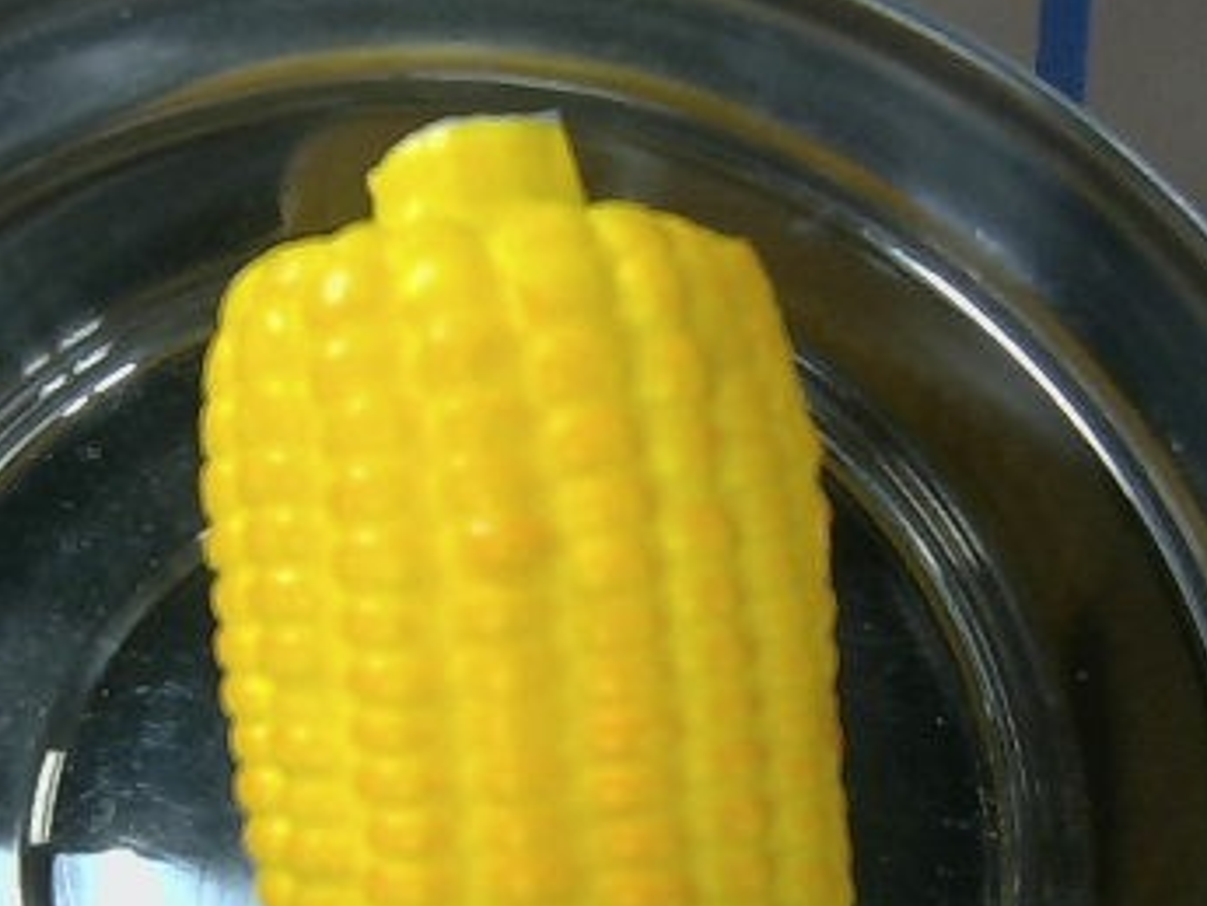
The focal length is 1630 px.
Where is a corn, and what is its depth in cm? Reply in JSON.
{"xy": [519, 508], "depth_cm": 12.9}
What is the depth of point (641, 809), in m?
0.129
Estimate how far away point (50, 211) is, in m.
0.206
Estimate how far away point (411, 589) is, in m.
0.132
